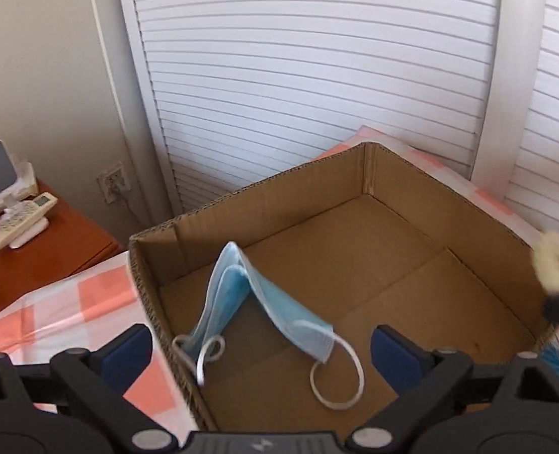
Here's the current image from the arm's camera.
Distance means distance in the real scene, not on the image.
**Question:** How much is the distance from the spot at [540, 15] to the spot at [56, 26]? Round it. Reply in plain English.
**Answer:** The 3D distance between the spot at [540, 15] and the spot at [56, 26] comes to 82 cm.

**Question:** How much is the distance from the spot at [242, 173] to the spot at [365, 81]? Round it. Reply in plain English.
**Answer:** The 3D distance between the spot at [242, 173] and the spot at [365, 81] comes to 35 cm.

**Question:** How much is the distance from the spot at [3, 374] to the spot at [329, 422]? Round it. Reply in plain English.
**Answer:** The 3D distance between the spot at [3, 374] and the spot at [329, 422] comes to 20 cm.

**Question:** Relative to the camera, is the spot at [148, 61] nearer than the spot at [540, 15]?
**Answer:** no

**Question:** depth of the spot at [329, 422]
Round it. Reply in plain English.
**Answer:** The distance between the lens and the spot at [329, 422] is 21 cm.

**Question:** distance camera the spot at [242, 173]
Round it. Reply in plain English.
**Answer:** From the viewpoint of this photo, the spot at [242, 173] is 75 cm away.

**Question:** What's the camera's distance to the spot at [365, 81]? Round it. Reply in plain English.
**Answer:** The estimated depth of the spot at [365, 81] from the camera is 47 cm.

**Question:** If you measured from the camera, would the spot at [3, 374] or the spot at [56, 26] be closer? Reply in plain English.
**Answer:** The nearer to the camera, of the spot at [3, 374] and the spot at [56, 26], is the spot at [3, 374].

